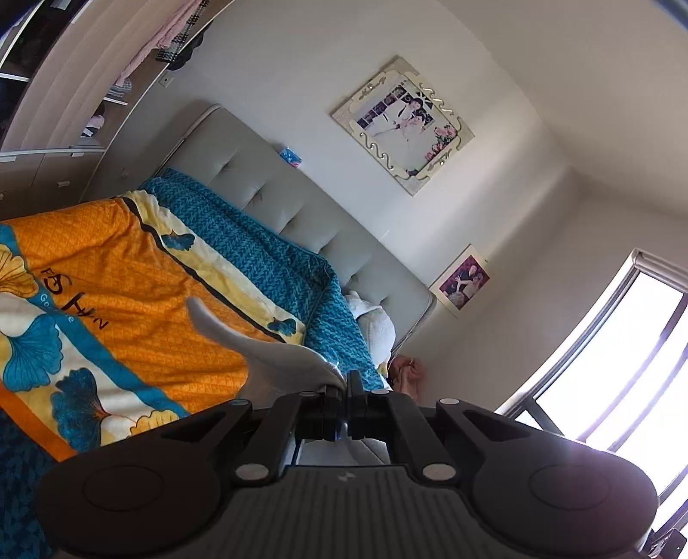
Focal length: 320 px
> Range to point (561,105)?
Along the camera's viewing axis, point (561,105) is 1.52 m out.
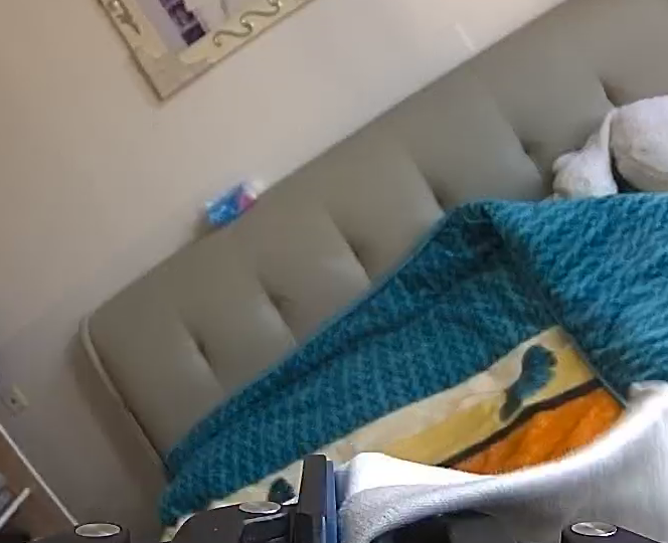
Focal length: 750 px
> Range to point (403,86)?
Along the camera's viewing axis, point (403,86) is 1.94 m out.
